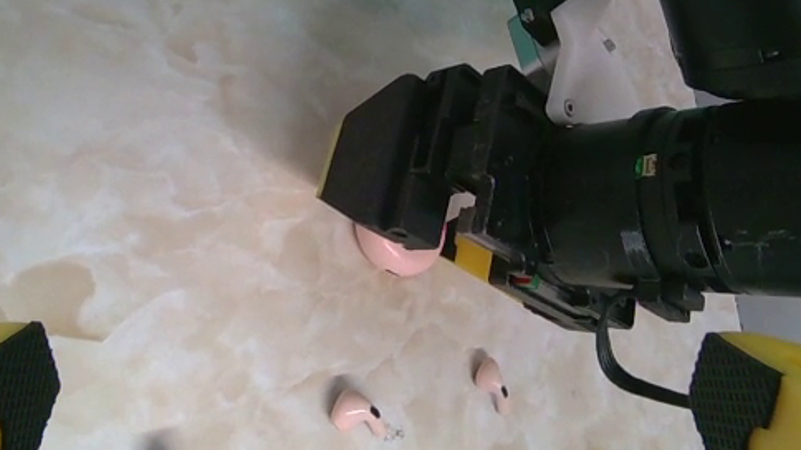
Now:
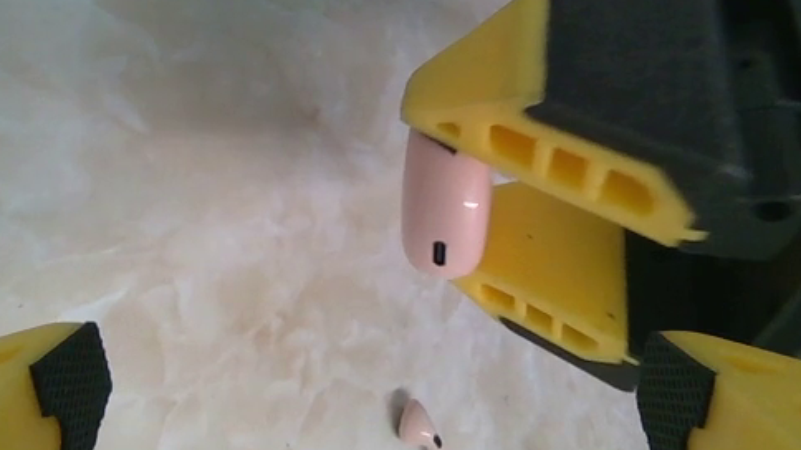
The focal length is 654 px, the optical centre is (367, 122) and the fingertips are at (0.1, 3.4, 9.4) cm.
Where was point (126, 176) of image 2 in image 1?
[312, 147]
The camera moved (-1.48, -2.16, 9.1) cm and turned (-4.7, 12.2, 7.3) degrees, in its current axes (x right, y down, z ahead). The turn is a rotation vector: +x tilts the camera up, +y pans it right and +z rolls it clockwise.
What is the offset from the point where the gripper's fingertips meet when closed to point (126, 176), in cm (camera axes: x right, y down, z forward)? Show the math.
Same point in image 1: (312, 147)
Lens distortion: small
Corrected for the turn = (312, 147) rotated by (4.7, -12.2, -7.3) degrees = (168, 109)
Disparity in y = 109 - 176 = -67 px
Pixels from centre = 109 - 122 = -13 px
Depth = (focal length * move down - pixels from centre * move ahead) / disparity = (654 * (-2.16) - (-13) * 9.1) / (-67) = (-1412.64 - (-118.3)) / (-67) = -1294.34 / (-67) = 19.3 cm
Right of the camera = (x - centre x) * depth / focal length = (126 - 367) * 19.3 / 654 = -7.1 cm
Down from the camera = (y - centre y) * depth / focal length = (176 - 122) * 19.3 / 654 = 1.6 cm
Offset = (right, down, depth) - fingertips = (-7.1, 1.6, 19.3) - (0.1, 3.4, 9.4) = (-7.2, -1.8, 9.9) cm
Between the fingers? no
